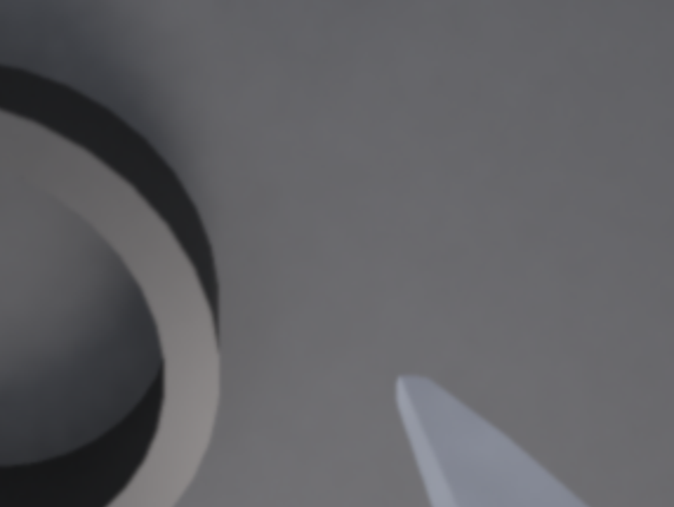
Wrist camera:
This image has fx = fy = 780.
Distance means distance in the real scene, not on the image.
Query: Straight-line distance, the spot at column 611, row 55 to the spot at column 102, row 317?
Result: Best guess: 10 centimetres.
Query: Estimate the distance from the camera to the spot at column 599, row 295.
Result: I'd estimate 16 centimetres.
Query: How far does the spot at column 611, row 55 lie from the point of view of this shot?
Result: Depth: 14 centimetres.
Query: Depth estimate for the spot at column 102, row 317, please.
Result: Around 15 centimetres.
